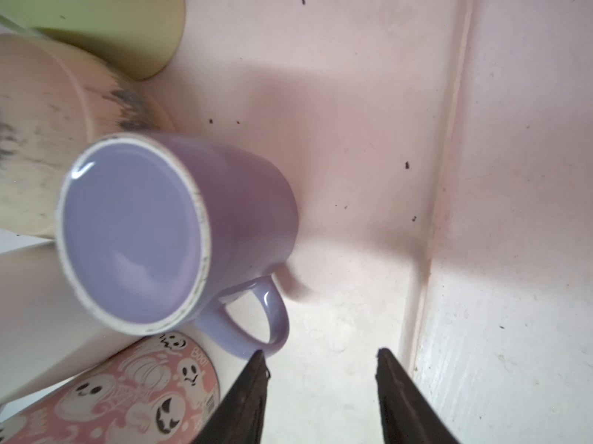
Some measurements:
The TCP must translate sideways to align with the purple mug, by 50 mm left.
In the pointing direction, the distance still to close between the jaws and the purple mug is 22 mm.
